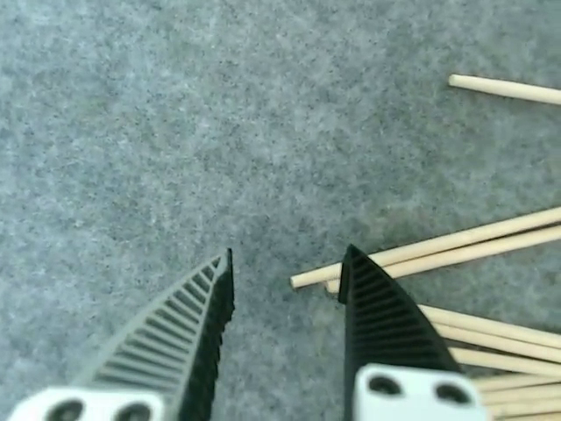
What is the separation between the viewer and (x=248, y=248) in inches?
5.79

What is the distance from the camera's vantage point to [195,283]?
4.42 inches

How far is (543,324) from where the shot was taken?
0.161 m

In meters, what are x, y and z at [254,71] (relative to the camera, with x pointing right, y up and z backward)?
(-0.009, 0.052, -0.144)

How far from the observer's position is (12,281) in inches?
5.53

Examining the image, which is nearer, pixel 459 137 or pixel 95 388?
pixel 95 388

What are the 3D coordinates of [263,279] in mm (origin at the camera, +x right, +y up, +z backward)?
(-7, -25, -148)

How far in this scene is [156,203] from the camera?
5.63 inches

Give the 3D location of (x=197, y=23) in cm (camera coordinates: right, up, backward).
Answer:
(-3.0, 6.8, -14.1)

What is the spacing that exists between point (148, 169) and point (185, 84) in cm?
3.3

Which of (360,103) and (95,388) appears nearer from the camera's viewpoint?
(95,388)

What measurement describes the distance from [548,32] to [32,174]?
7.92 inches

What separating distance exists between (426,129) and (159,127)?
99 mm

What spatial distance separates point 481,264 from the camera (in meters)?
0.157

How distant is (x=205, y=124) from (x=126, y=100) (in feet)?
0.093

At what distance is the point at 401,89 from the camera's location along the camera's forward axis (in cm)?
15.0

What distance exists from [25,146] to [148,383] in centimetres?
10.3

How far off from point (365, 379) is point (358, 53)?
117mm

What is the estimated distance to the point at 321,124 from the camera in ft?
0.484

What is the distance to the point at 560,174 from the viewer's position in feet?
0.521

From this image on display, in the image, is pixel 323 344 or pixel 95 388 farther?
pixel 323 344
